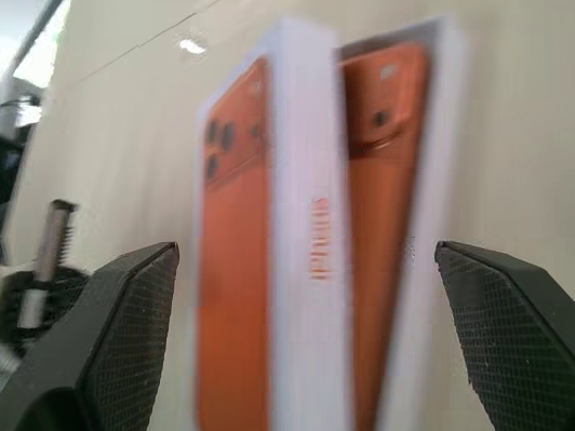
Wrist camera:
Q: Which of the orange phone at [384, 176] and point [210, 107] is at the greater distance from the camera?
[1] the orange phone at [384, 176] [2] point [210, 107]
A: [2]
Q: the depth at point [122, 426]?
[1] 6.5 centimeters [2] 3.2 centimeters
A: [1]
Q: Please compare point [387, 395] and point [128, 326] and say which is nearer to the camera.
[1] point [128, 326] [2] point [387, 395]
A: [1]
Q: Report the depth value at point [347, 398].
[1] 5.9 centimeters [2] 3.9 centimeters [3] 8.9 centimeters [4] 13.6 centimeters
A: [4]
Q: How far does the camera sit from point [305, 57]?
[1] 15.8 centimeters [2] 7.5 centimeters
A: [1]
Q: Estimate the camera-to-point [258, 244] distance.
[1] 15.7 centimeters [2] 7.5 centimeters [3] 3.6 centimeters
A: [1]
